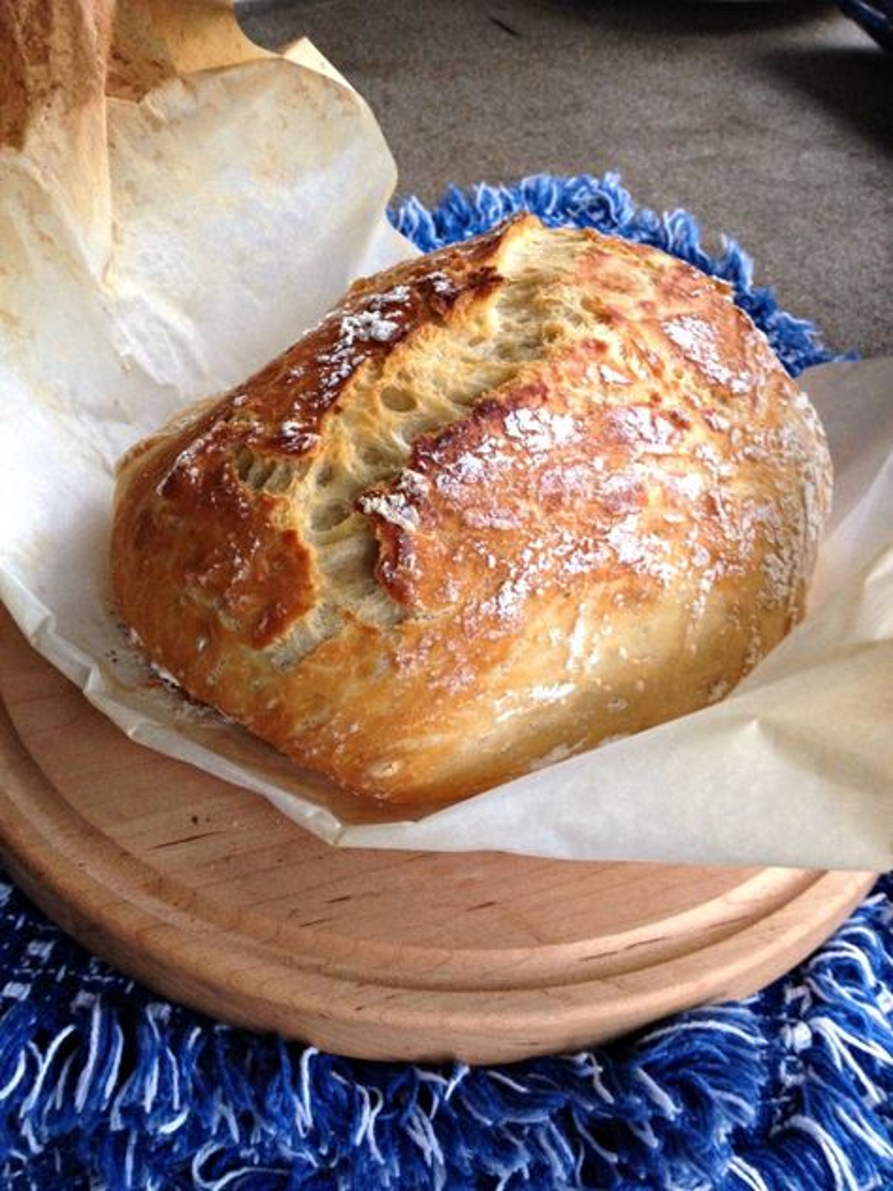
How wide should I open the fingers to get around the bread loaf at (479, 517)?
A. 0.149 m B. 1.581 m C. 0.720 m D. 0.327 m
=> A
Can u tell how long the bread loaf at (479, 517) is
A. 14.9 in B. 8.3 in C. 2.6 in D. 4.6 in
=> B
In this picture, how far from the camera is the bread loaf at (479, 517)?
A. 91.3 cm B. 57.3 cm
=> B
